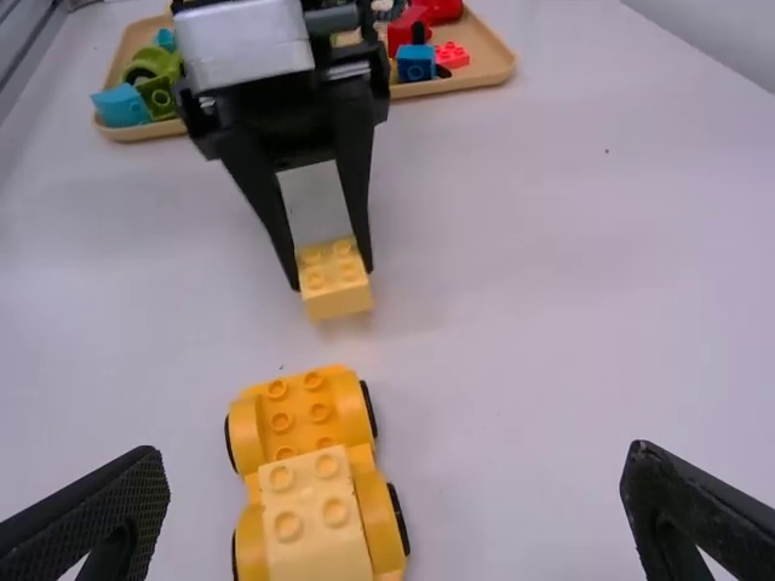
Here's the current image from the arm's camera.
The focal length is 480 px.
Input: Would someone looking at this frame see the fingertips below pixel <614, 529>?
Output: No
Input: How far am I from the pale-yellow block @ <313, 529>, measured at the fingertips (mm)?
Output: About 77 mm
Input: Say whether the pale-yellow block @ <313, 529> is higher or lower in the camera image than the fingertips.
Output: Lower
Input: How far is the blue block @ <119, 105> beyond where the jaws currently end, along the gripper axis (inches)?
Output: About 12.9 in
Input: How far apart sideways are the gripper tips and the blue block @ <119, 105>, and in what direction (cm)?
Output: 21.5 cm to the left
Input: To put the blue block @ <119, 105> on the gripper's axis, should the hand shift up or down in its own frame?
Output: Up
